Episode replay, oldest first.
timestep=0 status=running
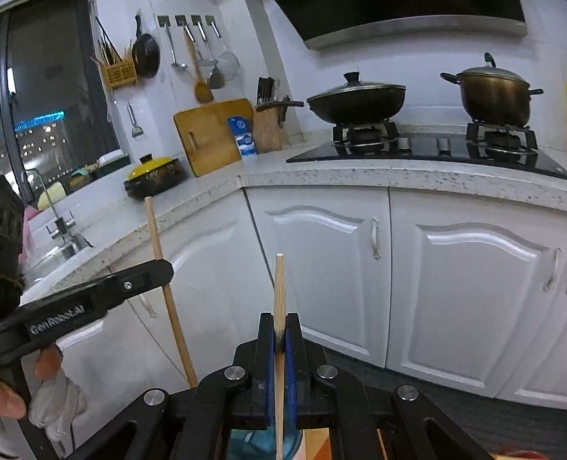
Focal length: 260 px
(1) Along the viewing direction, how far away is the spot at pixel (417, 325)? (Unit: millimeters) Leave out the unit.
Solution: 619
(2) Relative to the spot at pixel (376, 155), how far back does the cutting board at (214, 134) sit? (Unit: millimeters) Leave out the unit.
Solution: 433
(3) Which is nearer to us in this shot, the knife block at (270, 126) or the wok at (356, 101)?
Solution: wok
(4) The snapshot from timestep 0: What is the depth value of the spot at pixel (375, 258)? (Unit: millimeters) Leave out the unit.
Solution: 617
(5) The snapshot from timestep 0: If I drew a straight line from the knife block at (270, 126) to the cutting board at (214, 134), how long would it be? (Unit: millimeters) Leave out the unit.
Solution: 236
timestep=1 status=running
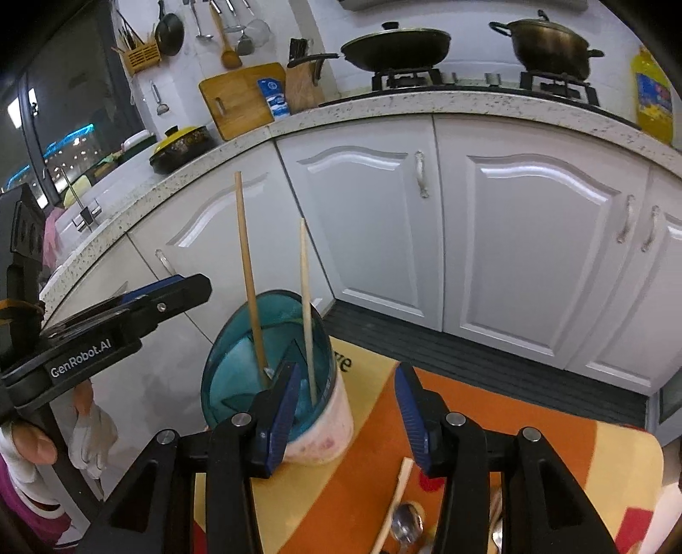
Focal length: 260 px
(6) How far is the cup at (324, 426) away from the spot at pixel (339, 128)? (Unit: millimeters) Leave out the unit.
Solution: 588
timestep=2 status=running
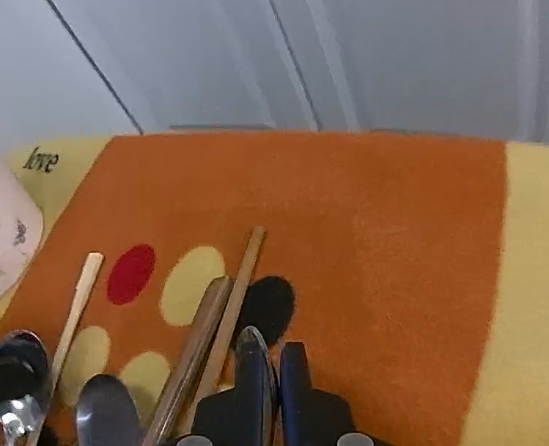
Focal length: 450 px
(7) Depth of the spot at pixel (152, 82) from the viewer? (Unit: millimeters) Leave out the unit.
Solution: 859
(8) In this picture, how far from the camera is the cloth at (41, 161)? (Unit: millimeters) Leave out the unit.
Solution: 342
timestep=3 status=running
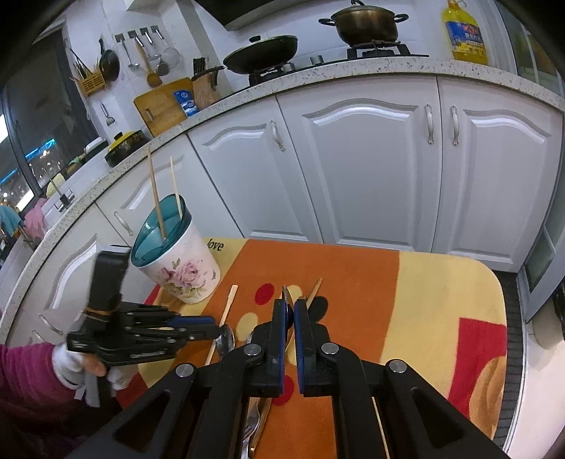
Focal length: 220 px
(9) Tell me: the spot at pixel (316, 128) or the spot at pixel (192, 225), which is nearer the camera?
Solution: spot at pixel (192, 225)
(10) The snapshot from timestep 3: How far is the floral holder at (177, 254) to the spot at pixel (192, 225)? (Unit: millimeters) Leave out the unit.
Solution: 47
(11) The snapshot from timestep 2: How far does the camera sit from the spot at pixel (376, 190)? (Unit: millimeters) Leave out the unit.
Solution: 201
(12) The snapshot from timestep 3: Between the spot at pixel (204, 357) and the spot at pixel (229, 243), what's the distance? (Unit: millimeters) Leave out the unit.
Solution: 228
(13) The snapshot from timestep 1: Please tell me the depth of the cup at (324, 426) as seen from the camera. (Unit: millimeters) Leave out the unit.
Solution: 170
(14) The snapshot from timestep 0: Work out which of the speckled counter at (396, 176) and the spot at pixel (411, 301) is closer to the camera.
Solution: speckled counter at (396, 176)
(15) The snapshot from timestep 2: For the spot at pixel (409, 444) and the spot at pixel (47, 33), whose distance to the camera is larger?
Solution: spot at pixel (47, 33)
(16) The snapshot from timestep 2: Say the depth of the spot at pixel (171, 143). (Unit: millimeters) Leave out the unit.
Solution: 282
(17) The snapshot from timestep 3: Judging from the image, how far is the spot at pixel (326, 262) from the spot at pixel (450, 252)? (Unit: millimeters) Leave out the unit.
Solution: 635
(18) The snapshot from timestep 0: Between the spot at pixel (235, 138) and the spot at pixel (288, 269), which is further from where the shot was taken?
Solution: spot at pixel (235, 138)
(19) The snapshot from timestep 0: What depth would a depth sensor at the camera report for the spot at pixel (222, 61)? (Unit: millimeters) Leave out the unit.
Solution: 955
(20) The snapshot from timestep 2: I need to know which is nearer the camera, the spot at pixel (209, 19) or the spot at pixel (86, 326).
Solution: spot at pixel (86, 326)
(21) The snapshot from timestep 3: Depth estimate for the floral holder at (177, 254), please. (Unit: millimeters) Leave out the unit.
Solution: 265
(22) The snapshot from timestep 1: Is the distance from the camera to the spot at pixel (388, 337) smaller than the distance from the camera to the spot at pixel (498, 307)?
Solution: No
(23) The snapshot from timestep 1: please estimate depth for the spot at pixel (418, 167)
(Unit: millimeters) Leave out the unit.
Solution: 468
